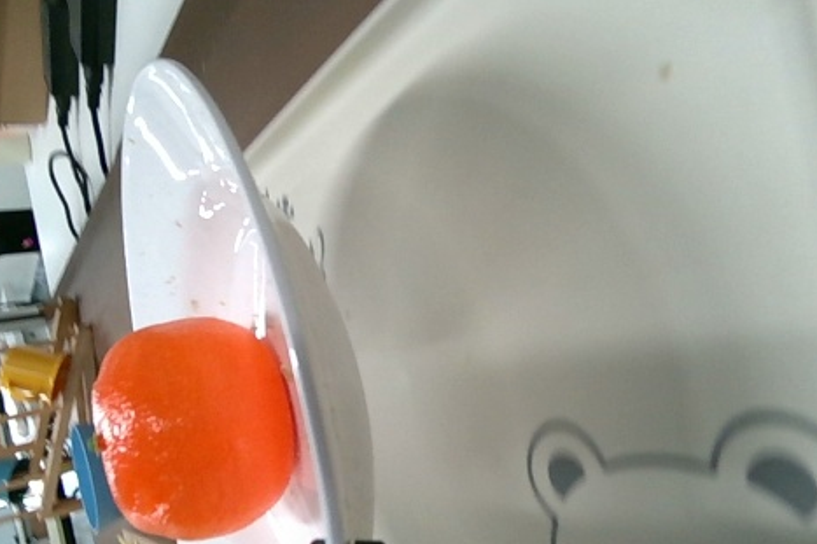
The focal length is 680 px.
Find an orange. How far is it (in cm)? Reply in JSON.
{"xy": [193, 411], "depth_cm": 19.3}
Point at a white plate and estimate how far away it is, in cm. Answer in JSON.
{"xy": [212, 251], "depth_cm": 23.3}
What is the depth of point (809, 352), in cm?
14.1
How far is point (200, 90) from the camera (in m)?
0.163
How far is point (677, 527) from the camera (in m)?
0.173
